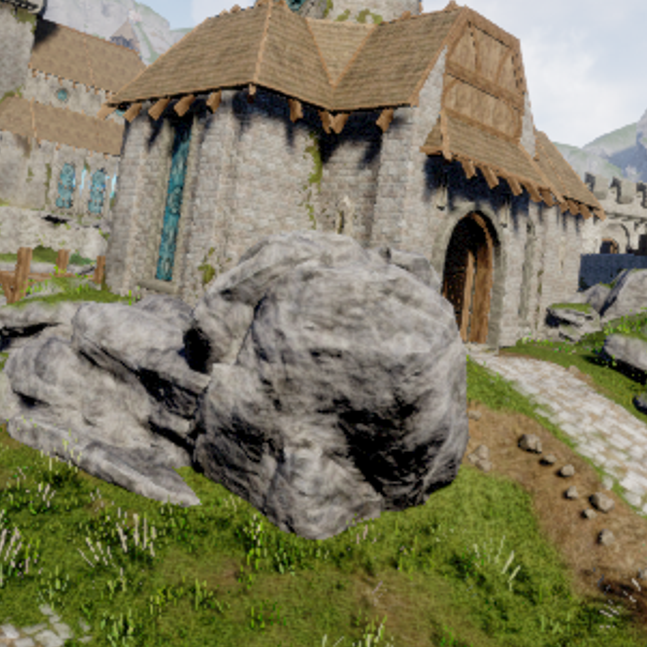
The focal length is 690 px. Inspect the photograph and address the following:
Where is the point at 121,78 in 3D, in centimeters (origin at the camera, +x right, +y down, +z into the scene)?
(-1873, -2281, 5944)

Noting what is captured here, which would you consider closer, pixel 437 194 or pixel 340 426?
pixel 340 426

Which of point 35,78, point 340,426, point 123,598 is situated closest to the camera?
point 123,598

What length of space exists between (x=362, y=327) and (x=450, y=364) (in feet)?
5.85

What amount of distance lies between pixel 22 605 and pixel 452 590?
6990 millimetres

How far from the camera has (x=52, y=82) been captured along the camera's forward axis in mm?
53850

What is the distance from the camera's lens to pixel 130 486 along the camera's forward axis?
14491 mm

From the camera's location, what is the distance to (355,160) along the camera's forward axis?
18437mm

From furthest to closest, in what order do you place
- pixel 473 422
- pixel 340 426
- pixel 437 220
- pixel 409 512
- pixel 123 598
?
pixel 437 220 → pixel 473 422 → pixel 409 512 → pixel 340 426 → pixel 123 598

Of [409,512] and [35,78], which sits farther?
[35,78]

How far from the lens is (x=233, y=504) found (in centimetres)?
1304

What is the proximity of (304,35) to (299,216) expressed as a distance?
18.0ft

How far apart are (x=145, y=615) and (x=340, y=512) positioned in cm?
407

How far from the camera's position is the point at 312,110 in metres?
18.5

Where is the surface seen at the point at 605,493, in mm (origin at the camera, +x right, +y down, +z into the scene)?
(4924, 2868, 13842)

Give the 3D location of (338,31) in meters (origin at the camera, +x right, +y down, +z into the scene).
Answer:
(0.47, -8.84, 19.82)

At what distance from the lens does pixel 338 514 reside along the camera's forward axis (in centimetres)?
1363

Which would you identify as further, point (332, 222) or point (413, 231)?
point (332, 222)

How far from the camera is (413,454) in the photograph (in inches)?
525

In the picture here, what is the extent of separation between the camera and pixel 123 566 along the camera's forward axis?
1213 centimetres

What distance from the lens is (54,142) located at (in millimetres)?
51775

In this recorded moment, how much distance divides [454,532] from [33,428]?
9329mm

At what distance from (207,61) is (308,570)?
13.1 m
